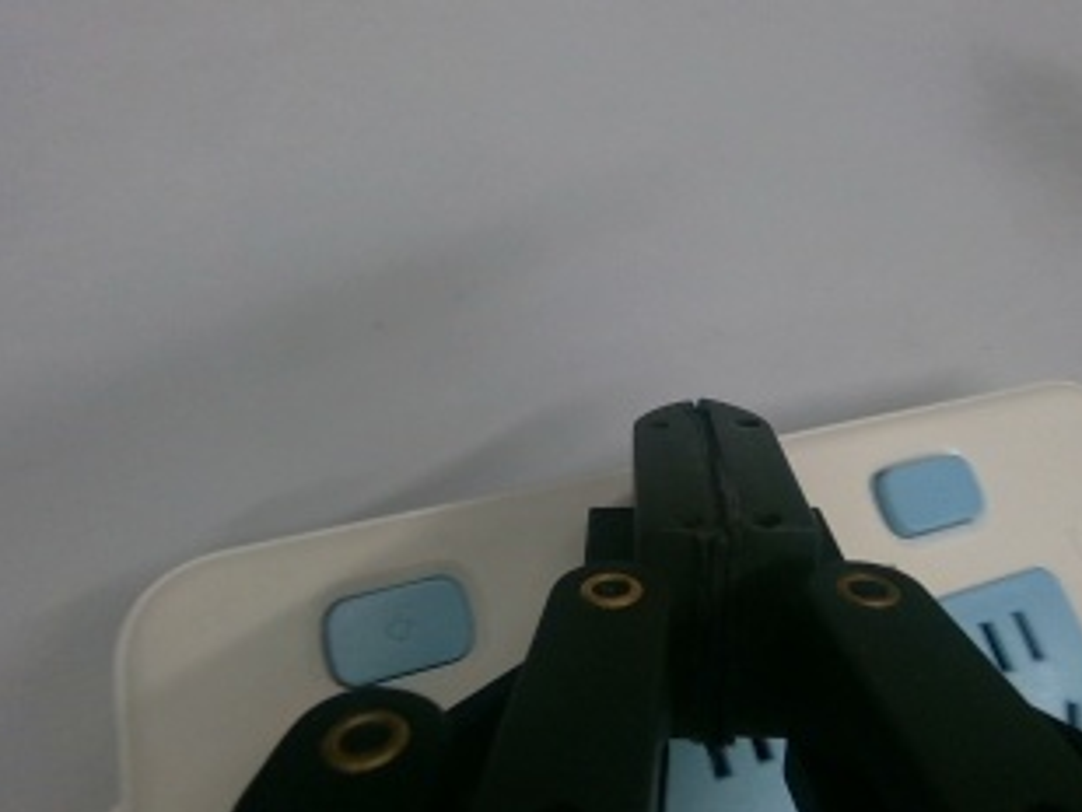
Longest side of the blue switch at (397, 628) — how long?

1.9cm

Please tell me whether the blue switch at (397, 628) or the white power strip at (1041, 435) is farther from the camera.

the white power strip

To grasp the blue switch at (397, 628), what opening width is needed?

1.1cm

